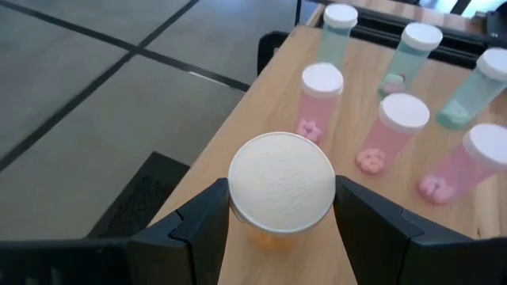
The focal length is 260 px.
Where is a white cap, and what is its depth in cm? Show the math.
Pixel: (282, 182)
Edges: (229, 188), (334, 177)
Apparent span = √((334 - 229)² + (188 - 177)²) = 106 px
True span ≈ 4.1 cm
Depth = focal length × true span / apparent span = 260 × 4.1 / 106 = 10.1 cm
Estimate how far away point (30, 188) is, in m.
1.216
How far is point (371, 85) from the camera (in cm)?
24.4
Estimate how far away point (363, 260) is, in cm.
8.0
